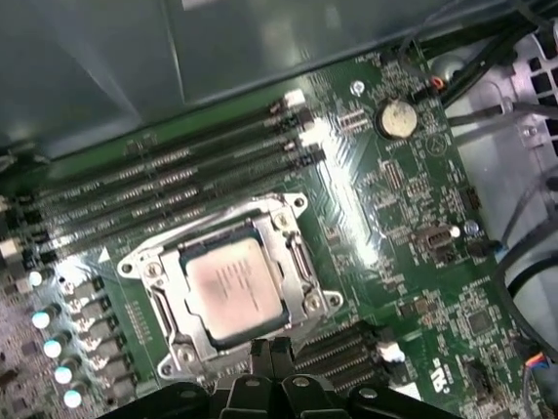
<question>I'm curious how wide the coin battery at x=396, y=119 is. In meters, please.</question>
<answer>0.023 meters</answer>
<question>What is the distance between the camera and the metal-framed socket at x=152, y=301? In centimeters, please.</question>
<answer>Close to 19.2 centimeters.</answer>
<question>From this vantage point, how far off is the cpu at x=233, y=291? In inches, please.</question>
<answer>Close to 7.6 inches.</answer>
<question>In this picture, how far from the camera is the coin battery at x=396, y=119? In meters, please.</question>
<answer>Estimated at 0.205 meters.</answer>
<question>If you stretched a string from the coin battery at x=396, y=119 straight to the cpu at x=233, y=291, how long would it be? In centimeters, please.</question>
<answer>I get 12.4 centimeters.</answer>
